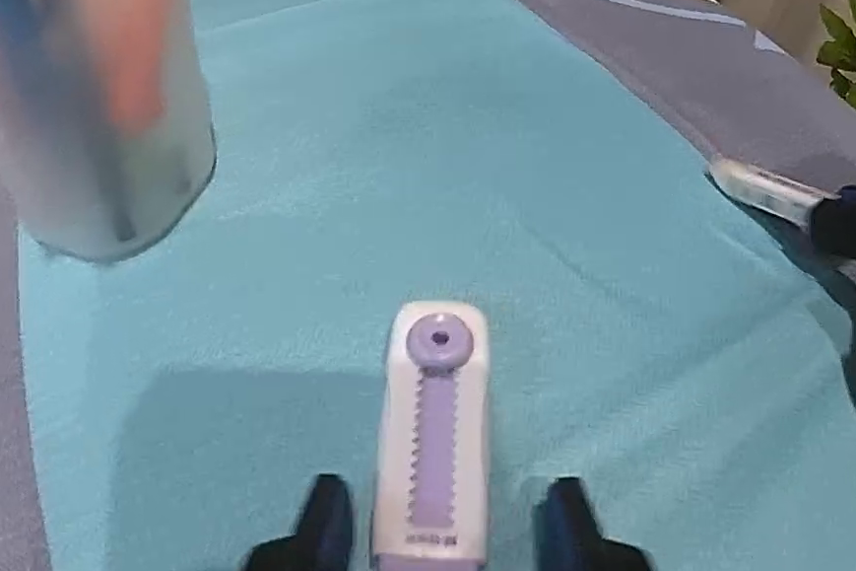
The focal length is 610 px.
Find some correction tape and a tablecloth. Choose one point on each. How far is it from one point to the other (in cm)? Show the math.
Correction tape: at (431, 458), depth ≈ 12.3 cm
Tablecloth: at (553, 172), depth ≈ 20.3 cm
Difference in the image plane ≈ 9.1 cm
Depth difference = 20.3 - 12.3 = 8.0 cm
Total distance = sqrt(difference in the image plane^2 + depth difference^2) = sqrt(9.1^2 + 8.0^2) = 12.1 cm
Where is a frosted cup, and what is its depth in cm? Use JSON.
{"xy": [80, 93], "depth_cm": 12.0}
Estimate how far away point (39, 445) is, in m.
0.13
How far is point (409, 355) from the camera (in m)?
0.14
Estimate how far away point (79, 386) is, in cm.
14.0
